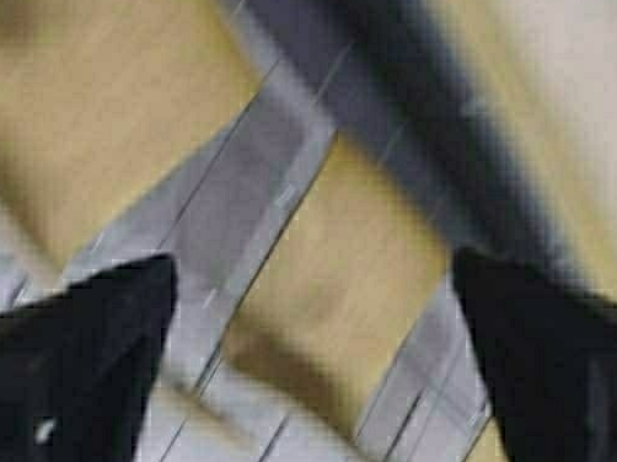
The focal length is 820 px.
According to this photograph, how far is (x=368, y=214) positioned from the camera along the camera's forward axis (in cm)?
116.6

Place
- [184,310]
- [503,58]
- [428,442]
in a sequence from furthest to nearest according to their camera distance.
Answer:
[428,442]
[184,310]
[503,58]

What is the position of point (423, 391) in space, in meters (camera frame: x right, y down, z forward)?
(0.282, 0.394, 1.996)

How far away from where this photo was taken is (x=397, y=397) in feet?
6.311

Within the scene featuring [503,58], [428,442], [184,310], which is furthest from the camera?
[428,442]

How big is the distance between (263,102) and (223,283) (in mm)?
344

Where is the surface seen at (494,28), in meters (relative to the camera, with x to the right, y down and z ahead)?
(0.211, -0.230, 0.928)

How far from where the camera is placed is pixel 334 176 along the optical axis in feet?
3.624

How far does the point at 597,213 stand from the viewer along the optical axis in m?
1.186

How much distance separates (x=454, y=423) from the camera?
2112 mm

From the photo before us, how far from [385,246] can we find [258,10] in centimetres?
57.4

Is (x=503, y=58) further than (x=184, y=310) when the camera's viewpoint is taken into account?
No

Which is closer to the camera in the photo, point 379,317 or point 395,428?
point 379,317

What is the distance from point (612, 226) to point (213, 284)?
675 mm

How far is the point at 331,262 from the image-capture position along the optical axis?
1.124 m

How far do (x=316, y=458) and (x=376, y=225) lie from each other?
0.749m

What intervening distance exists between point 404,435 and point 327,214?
3.340ft

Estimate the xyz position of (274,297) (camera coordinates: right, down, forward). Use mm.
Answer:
(-43, 85, 1037)

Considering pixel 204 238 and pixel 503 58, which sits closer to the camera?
pixel 503 58

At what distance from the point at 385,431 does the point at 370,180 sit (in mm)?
924

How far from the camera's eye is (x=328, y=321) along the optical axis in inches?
44.07

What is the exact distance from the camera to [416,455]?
6.578 ft

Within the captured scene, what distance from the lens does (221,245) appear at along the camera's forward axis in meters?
1.493
